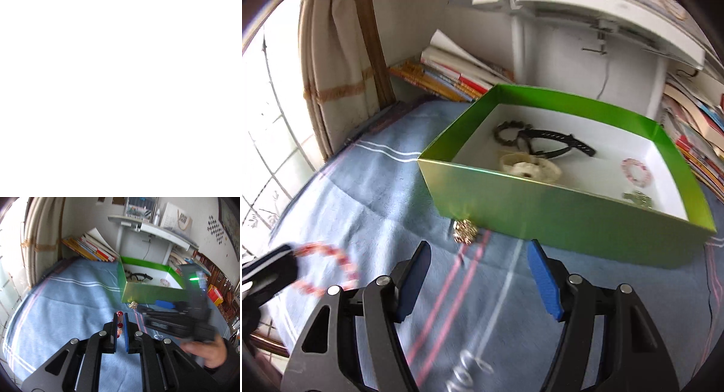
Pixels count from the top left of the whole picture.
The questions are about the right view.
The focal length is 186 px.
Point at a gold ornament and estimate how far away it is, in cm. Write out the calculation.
Position in the image: (465, 232)
Endpoints: (453, 232), (478, 232)
Apparent size = 478 − 453 = 25 px
True size ≈ 2.2 cm
Distance = focal length × true size / apparent size = 186 × 2.2 / 25 = 16.4 cm
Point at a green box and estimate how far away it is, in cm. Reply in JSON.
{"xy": [543, 217], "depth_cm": 12.5}
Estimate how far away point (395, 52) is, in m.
0.339
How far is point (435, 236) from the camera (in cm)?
17.0
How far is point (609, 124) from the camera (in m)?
0.218
